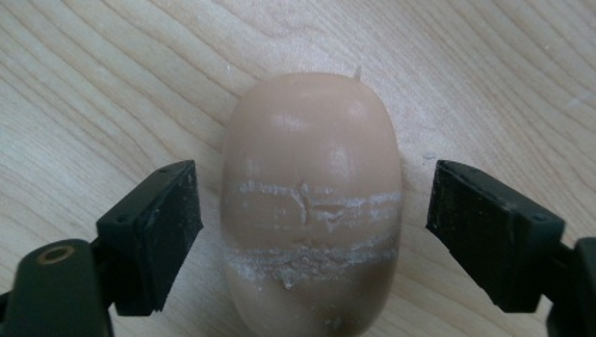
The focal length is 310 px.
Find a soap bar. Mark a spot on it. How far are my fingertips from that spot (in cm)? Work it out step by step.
Where the fingertips would meet: at (321, 186), depth ≈ 11.2 cm
Soap bar: at (311, 200), depth ≈ 7.5 cm
Ahead = object depth - fingertip depth = 7.5 - 11.2 = -3.7 cm
Right of the fingertips ≈ -0.5 cm
Down from the fingertips ≈ 0.1 cm
Straight-line distance = sqrt(ahead^2 + right^2 + down^2) = sqrt((-3.7)^2 + (-0.5)^2 + 0.1^2) = 3.7 cm
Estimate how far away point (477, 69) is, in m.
0.108
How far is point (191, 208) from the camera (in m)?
0.087
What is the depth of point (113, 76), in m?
0.106
